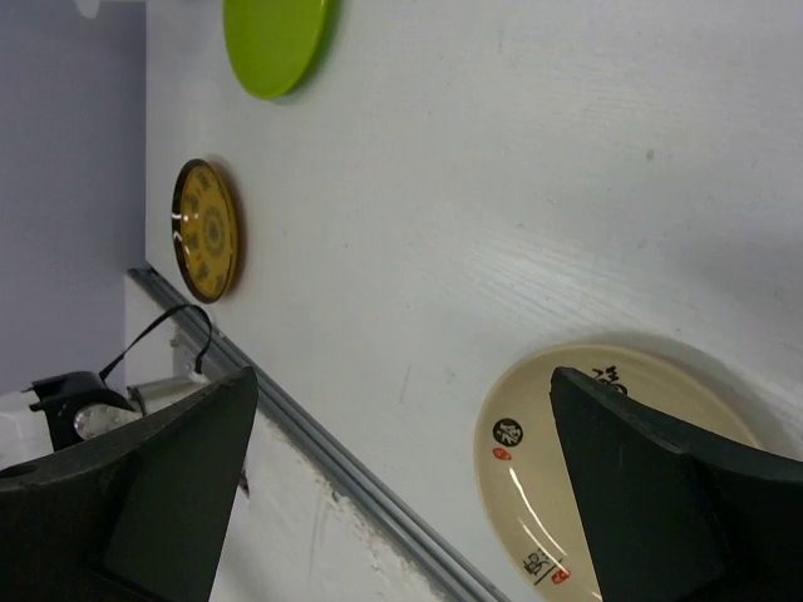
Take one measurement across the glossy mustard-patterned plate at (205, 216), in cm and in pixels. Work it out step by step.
Actual size ≈ 14.7 cm
Edge pixels: (198, 159), (212, 301)
Size in the image = √((212 − 198)² + (301 − 159)²) = 143 px
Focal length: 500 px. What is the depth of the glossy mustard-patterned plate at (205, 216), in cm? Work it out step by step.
Depth = focal length × actual size ÷ size in the image = 500 × 14.7 ÷ 143 = 51.4 cm
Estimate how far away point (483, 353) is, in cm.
29.1
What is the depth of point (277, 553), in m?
0.500
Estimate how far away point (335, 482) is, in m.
0.413
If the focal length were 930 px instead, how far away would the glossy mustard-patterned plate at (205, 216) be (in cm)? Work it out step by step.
Depth = focal length × actual size ÷ size in the image = 930 × 14.7 ÷ 143 = 95.6 cm
